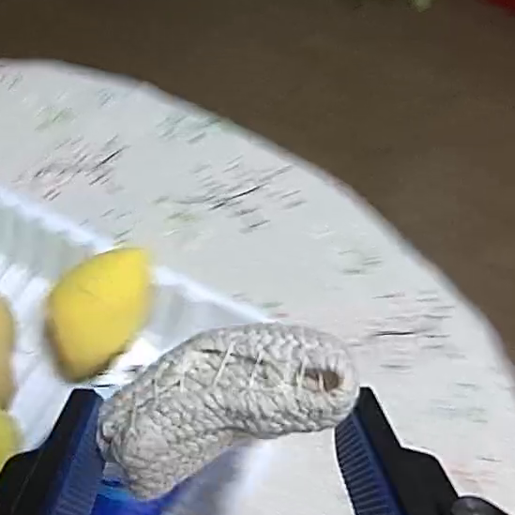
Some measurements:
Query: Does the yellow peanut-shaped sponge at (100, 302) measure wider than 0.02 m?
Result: Yes.
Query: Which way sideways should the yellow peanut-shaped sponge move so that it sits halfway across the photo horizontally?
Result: Right.
